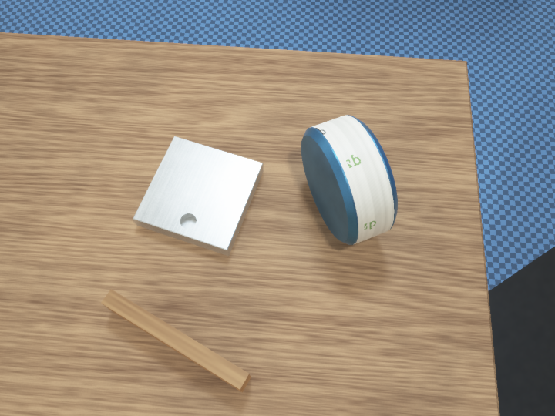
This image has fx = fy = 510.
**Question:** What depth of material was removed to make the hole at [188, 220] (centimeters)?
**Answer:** 0.7 centimeters.

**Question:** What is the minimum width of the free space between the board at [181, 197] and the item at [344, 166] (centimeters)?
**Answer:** 3.2 centimeters.

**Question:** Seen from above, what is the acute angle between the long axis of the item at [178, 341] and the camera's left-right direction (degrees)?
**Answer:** 30°.

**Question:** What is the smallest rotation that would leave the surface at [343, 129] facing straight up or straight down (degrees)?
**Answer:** 24°.

